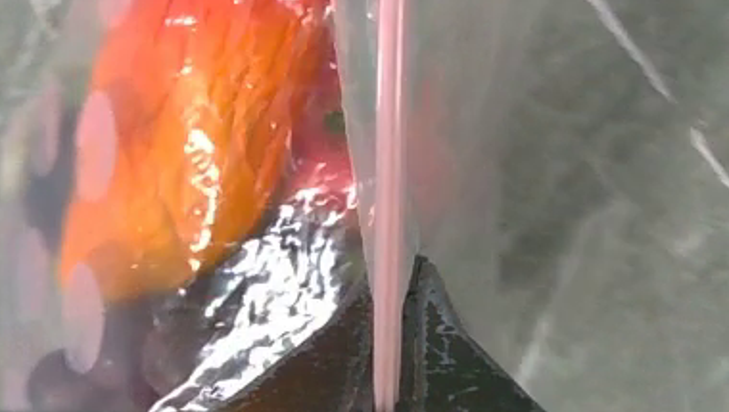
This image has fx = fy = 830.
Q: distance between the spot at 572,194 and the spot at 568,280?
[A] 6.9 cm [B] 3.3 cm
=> [B]
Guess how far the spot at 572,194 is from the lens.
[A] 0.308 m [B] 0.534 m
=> [A]
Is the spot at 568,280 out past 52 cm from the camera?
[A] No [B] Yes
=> [A]
